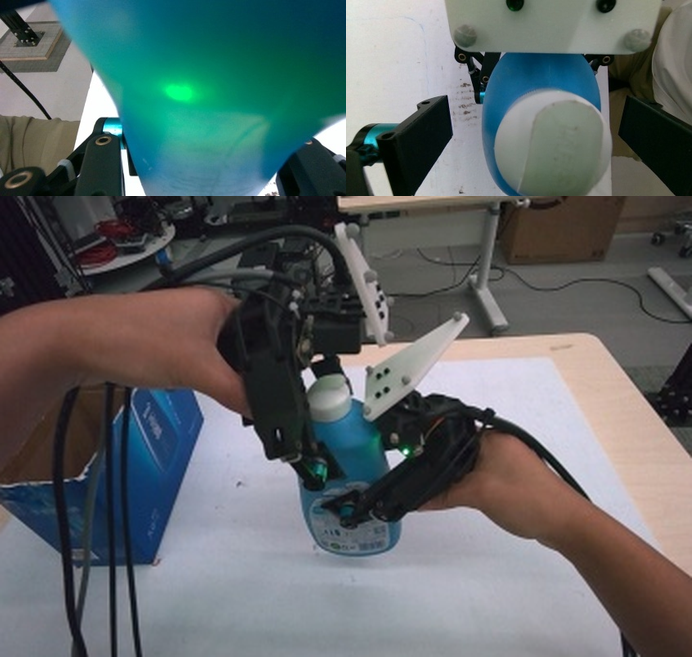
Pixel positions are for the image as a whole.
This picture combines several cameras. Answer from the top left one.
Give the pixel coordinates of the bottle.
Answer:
(224, 82)

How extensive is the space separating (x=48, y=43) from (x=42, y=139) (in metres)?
1.376

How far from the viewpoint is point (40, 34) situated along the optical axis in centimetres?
147.6

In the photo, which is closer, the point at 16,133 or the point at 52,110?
the point at 16,133

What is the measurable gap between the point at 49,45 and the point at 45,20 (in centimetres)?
40.9

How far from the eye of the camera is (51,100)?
111.0 centimetres

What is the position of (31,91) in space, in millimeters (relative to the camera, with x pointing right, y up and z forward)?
(-921, 43, 1155)

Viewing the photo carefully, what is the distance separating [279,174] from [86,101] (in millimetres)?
267

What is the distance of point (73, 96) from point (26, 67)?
518 millimetres

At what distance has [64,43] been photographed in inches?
56.43

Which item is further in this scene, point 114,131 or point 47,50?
point 47,50

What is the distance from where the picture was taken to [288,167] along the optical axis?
6.9cm

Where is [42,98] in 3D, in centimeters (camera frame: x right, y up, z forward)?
(-82.8, 0.0, 112.4)

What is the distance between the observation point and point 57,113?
105.6cm

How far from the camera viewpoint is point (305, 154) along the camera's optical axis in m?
0.067

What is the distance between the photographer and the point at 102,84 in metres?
0.289

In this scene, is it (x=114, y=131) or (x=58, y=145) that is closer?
(x=114, y=131)

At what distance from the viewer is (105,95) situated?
278mm
